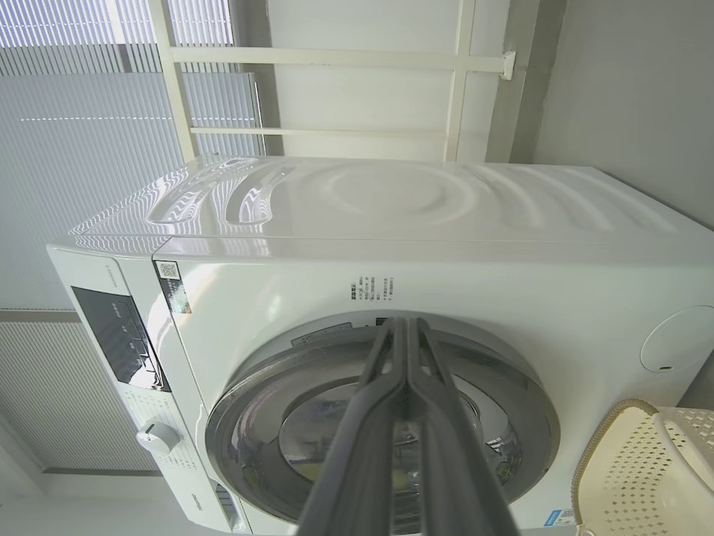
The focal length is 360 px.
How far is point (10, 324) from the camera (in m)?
1.360
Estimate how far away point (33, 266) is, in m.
1.264
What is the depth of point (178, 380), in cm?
44.0
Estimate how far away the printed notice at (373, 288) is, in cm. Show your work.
True span ≈ 4.5 cm
Edges: (349, 288), (393, 288)
Apparent span = 393 - 349 = 44 px
Distance from the camera = focal length × true span / apparent span = 360 × 4.5 / 44 = 36.8 cm
